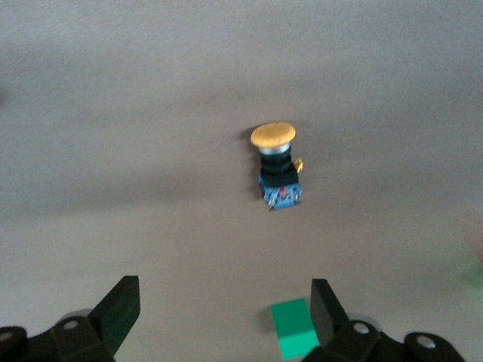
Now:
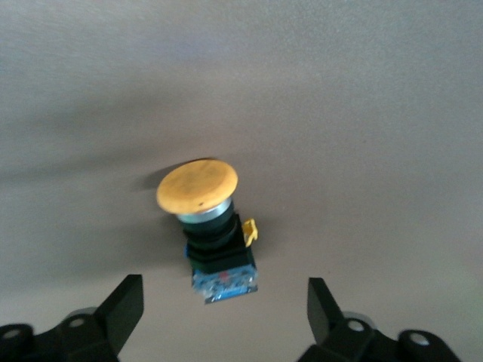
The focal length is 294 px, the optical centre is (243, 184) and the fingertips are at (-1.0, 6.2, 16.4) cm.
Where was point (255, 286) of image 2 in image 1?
[299, 201]
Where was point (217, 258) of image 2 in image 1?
[280, 178]
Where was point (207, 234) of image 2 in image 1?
[275, 162]
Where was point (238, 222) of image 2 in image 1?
[291, 161]
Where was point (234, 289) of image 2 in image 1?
[287, 201]
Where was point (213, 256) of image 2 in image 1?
[277, 176]
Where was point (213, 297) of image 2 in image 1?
[275, 206]
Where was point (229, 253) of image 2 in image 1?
[287, 175]
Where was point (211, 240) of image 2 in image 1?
[277, 166]
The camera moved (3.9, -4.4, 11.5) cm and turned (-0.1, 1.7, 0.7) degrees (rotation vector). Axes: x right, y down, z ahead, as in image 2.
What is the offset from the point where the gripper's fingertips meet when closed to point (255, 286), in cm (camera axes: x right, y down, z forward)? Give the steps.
Same point in image 1: (299, 201)
Lens distortion: small
Corrected for the turn = (299, 201) rotated by (0.1, -1.7, -0.7) degrees = (290, 200)
Shift in y = 200 − 286 = -86 px
Pixels from centre = 200 − 184 = 16 px
Depth = (focal length × move down − pixels from centre × move ahead) ÷ shift = (294 × (-4.4) − 16 × 11.5) ÷ (-86) = (-1293.6 − 184) ÷ (-86) = -1477.6 ÷ (-86) = 17.2 cm
Right of the camera = (x − centre x) × depth ÷ focal length = (255 − 243) × 17.2 ÷ 294 = 0.7 cm
Down from the camera = (y − centre y) × depth ÷ focal length = (286 − 184) × 17.2 ÷ 294 = 6.0 cm
From the fingertips = (right, down, depth) − fingertips = (0.7, 6.0, 17.2) − (-1.0, 6.2, 16.4) = (1.7, -0.2, 0.8) cm
Between the fingers? maybe
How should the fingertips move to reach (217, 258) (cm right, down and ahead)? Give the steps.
Same point in image 1: (280, 178)
Lens distortion: small
Corrected for the turn = (280, 178) rotated by (0.1, -1.7, -0.7) degrees = (271, 177)
Shift in y = 177 − 258 = -81 px
Pixels from centre = 177 − 184 = -7 px
Depth = (focal length × move down − pixels from centre × move ahead) ÷ shift = (294 × (-4.4) − (-7) × 11.5) ÷ (-81) = (-1293.6 − (-80.5)) ÷ (-81) = -1213.1 ÷ (-81) = 15.0 cm
Right of the camera = (x − centre x) × depth ÷ focal length = (217 − 243) × 15.0 ÷ 294 = -1.3 cm
Down from the camera = (y − centre y) × depth ÷ focal length = (258 − 184) × 15.0 ÷ 294 = 3.8 cm
From the fingertips = (right, down, depth) − fingertips = (-1.3, 3.8, 15.0) − (-1.0, 6.2, 16.4) = (-0.3, -2.4, -1.4) cm
Between the fingers? no
